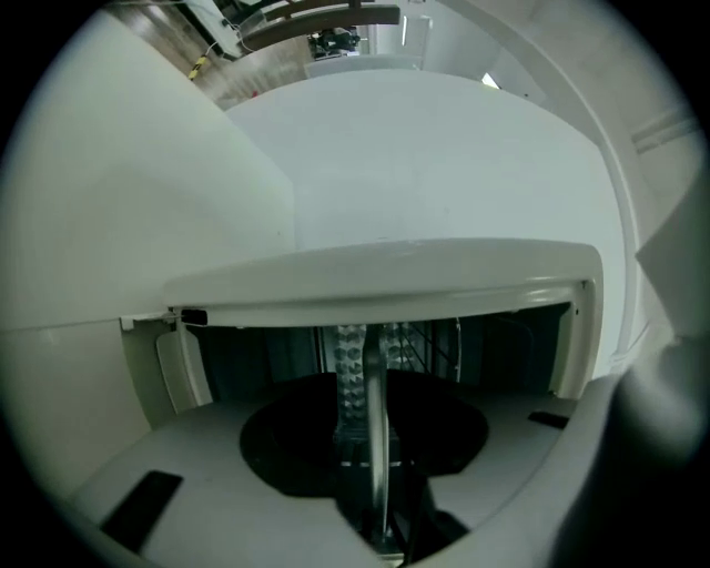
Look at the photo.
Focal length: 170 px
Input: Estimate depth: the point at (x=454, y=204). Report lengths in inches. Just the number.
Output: 11.1
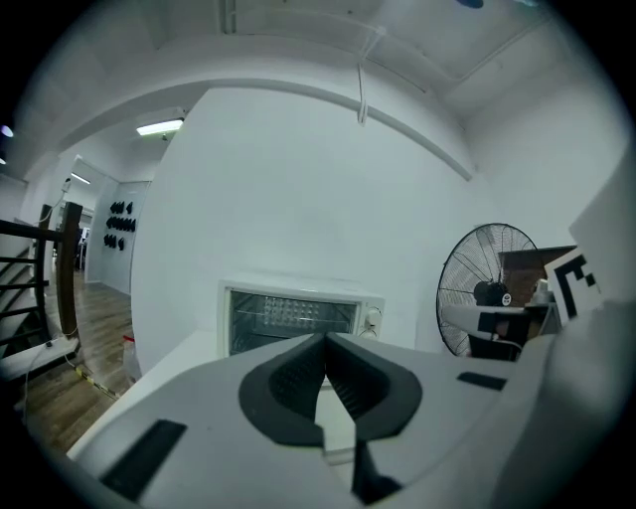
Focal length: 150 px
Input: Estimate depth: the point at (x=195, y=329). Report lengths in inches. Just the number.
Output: 18.5
